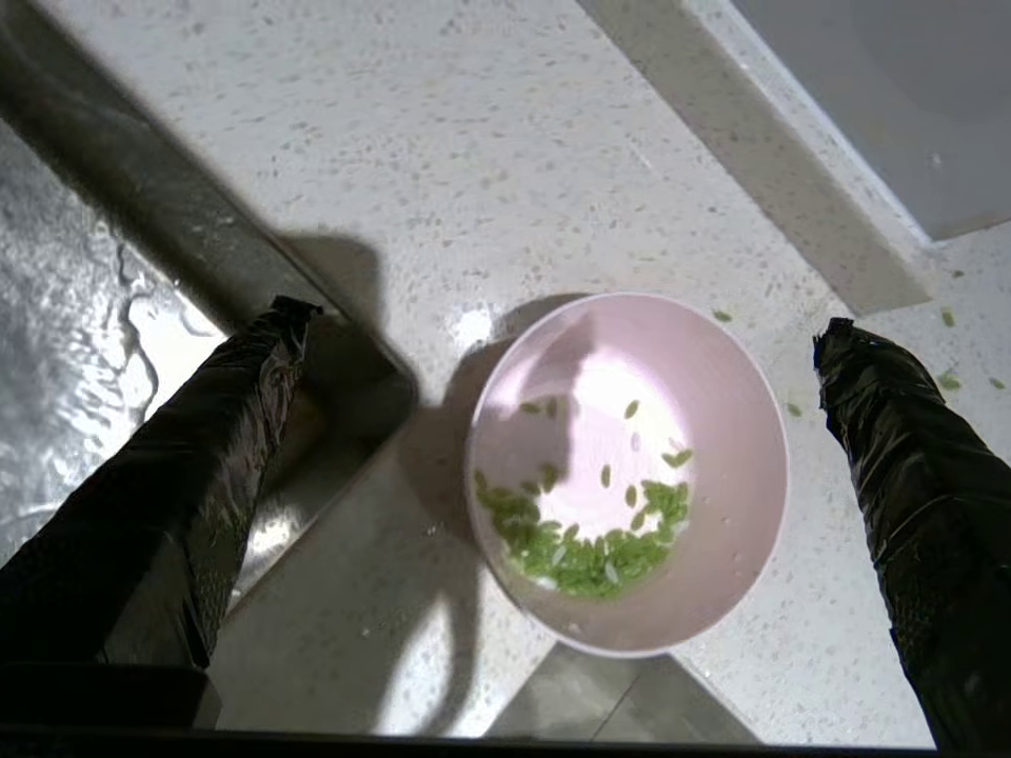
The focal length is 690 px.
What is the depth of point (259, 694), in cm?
21.4
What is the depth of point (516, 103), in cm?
26.4
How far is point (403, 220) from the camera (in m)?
0.24
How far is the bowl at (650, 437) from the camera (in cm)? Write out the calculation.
Physical size ≈ 12.3 cm
Endpoints: (527, 613), (725, 330)
Size in the image = √((725 - 527)² + (613 - 330)²) = 345 px
Depth = focal length · physical size / size in the image = 690 · 12.3 / 345 = 24.6 cm
